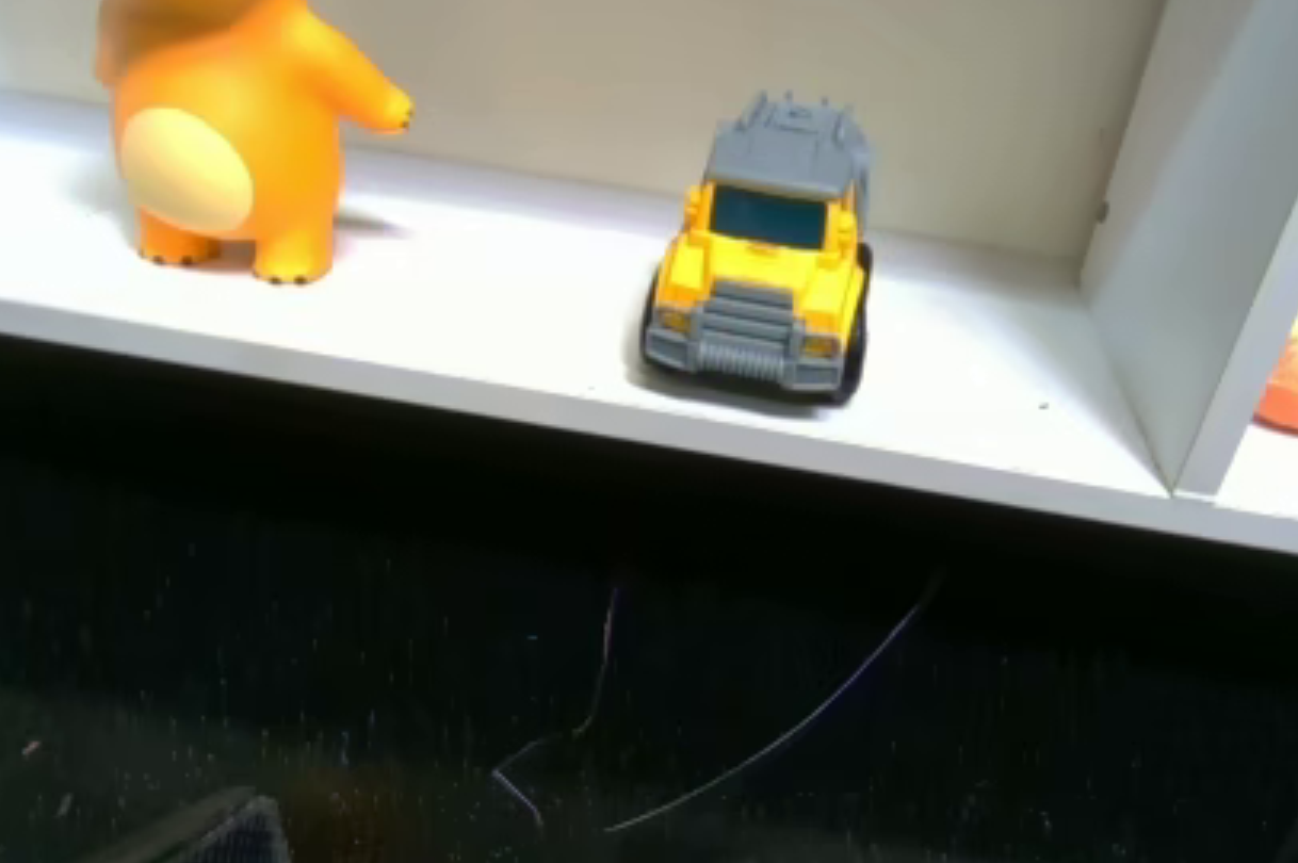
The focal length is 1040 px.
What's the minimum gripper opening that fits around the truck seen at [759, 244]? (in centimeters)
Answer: The truck seen at [759, 244]: about 5.4 cm.
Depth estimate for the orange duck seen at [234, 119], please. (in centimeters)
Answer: Around 29.6 cm.
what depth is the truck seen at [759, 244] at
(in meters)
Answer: I'd say 0.286 m.
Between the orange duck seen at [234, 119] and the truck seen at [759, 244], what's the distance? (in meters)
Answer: Estimated: 0.156 m.
